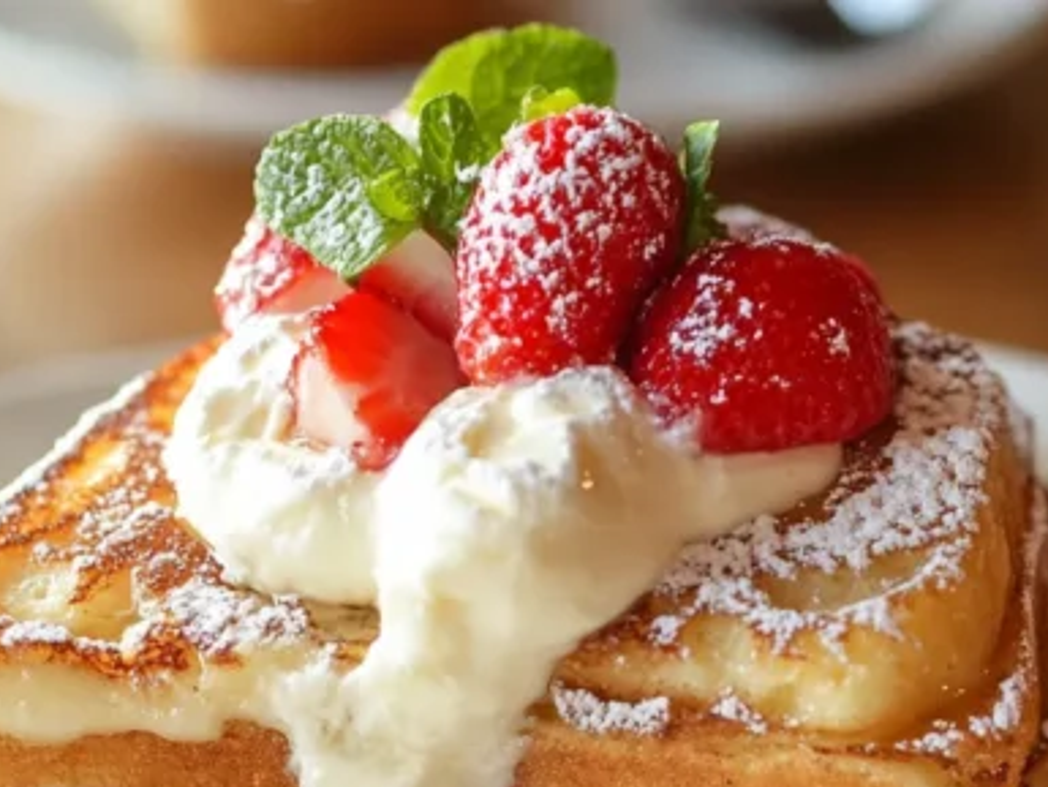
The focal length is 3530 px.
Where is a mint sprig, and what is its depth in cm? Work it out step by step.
Pixel: (447, 145)
Endpoints: (257, 205), (714, 123)
Apparent span = √((714 − 257)² + (205 − 123)²) = 464 px
Physical span ≈ 5.0 cm
Depth = focal length × physical span ÷ apparent span = 3530 × 5.0 ÷ 464 = 38.0 cm
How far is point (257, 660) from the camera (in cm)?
36.7
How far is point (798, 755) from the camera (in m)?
0.362
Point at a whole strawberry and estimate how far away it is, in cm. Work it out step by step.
Pixel: (564, 243)
Endpoints: (488, 382), (632, 118)
Apparent span = √((632 − 488)² + (382 − 118)²) = 301 px
Physical span ≈ 3.1 cm
Depth = focal length × physical span ÷ apparent span = 3530 × 3.1 ÷ 301 = 36.4 cm
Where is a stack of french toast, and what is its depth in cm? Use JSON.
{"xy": [630, 731], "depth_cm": 36.5}
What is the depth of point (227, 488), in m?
0.373
